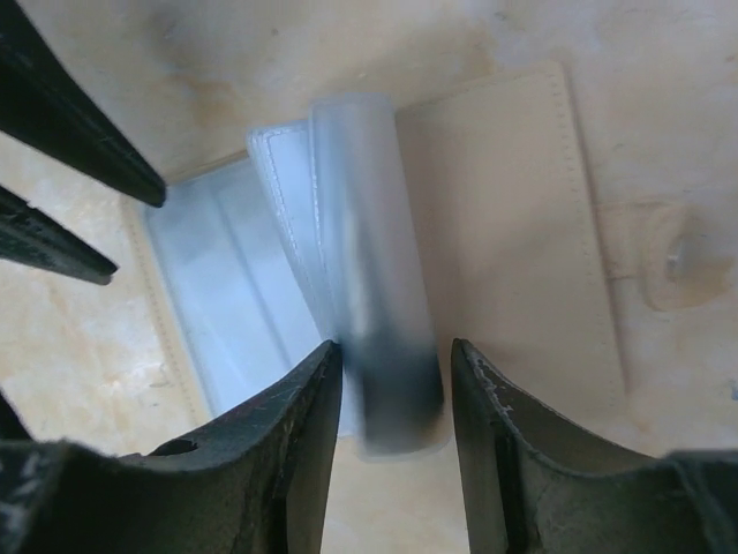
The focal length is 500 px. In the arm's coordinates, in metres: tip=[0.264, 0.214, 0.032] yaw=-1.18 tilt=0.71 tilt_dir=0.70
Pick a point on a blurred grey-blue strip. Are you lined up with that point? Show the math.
Blurred grey-blue strip: at (376, 254)
Where the gripper would land, going straight down: (396, 349)
Error right in the image ≈ -0.004 m
Error up in the image ≈ 0.030 m
Image right, in the arm's axes = (cos(yaw), sin(yaw)) = (cos(-1.18), sin(-1.18)) = (0.381, -0.925)
Image up, in the arm's axes = (-sin(yaw), cos(yaw)) = (0.925, 0.381)
Move = error right × image right + error up × image up = -0.004 × (0.381, -0.925) + 0.030 × (0.925, 0.381) = (0.026, 0.015) m
Goal = tip + move = (0.264, 0.214) + (0.026, 0.015) = (0.290, 0.229) m
Length of the move = √(0.026² + 0.015²) = 0.030 m
Lined up (within 0.02 m)? 0.030 ≥ 0.02, so no
